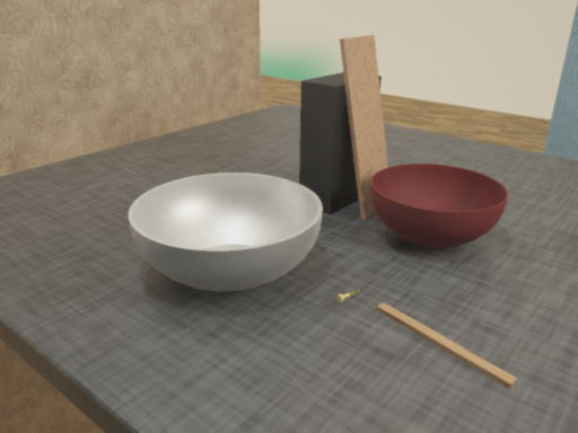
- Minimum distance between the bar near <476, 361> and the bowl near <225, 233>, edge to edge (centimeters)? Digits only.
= 7.6
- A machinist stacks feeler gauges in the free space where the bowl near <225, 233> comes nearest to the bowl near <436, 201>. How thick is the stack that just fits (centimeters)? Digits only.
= 6.9
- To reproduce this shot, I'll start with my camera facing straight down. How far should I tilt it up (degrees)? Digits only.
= 65
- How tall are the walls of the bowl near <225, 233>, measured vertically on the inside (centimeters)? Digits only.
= 6.5
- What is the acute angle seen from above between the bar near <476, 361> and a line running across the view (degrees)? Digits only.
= 50
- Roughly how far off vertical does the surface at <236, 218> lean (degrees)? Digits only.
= 44
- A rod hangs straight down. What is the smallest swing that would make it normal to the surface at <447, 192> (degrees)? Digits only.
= 61
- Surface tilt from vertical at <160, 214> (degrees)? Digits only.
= 22
